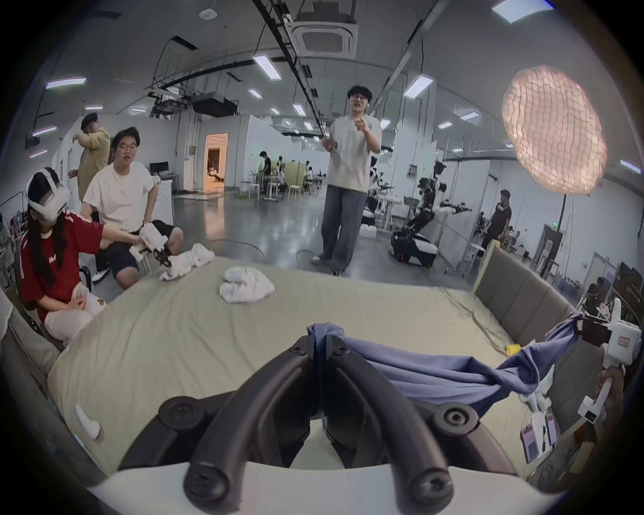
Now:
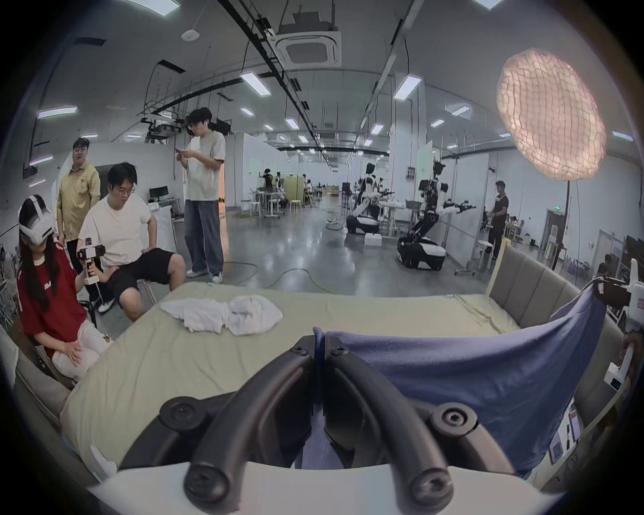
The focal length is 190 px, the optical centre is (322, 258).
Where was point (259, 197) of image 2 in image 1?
[259, 179]
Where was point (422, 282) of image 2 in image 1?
[412, 276]
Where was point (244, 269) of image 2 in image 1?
[239, 247]
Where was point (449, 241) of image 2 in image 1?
[442, 241]
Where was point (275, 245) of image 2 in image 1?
[271, 227]
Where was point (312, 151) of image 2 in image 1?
[316, 139]
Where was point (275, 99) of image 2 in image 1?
[285, 83]
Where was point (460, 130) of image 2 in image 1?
[466, 135]
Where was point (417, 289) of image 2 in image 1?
[405, 282]
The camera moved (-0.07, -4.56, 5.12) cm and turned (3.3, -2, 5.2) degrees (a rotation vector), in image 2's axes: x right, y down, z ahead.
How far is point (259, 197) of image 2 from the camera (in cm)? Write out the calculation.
In image 1: (259, 179)
Lens distortion: too large to triangulate
Depth ≈ 589.7 cm
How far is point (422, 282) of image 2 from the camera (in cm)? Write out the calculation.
In image 1: (412, 276)
Lens distortion: too large to triangulate
Depth ≈ 211.0 cm
